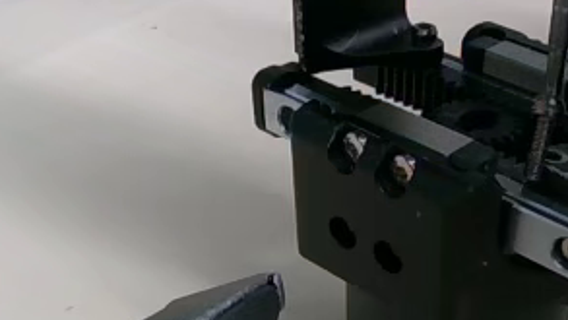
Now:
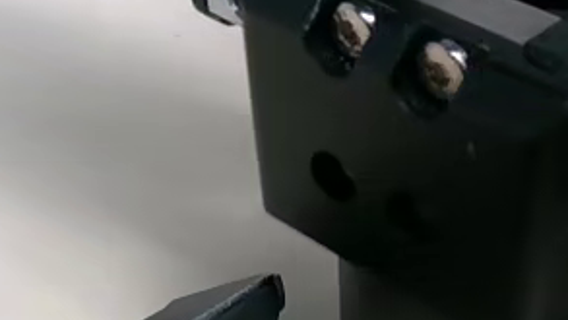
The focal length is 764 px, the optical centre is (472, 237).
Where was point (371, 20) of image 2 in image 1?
[364, 142]
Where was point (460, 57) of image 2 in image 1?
[412, 163]
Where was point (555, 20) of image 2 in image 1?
[469, 141]
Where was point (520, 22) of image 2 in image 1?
[448, 142]
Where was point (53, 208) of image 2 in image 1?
[135, 263]
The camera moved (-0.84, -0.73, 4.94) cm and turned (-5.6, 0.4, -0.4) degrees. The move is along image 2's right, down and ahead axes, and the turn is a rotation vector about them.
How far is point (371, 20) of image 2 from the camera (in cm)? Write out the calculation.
In image 1: (364, 142)
Lens distortion: small
Without the rotation = (364, 142) rotated by (5.6, -0.4, 0.4) degrees = (358, 64)
Shift in y = 64 - 20 = 44 px
Pixels from centre = 64 - 237 = -173 px
Depth = (focal length * move down - pixels from centre * move ahead) / shift = (764 * (-0.73) - (-173) * 4.94) / 44 = (-557.72 - (-854.62)) / 44 = 296.9 / 44 = 6.7 cm
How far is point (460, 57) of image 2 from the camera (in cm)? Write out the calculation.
In image 1: (412, 163)
Lens distortion: small
Without the rotation = (412, 163) rotated by (5.6, -0.4, 0.4) degrees = (407, 86)
Shift in x = 407 - 460 = -53 px
Pixels from centre = 407 - 472 = -65 px
Depth = (focal length * move right - pixels from centre * move ahead) / shift = (764 * (-0.84) - (-65) * 4.94) / (-53) = (-641.76 - (-321.1)) / (-53) = -320.66 / (-53) = 6.1 cm
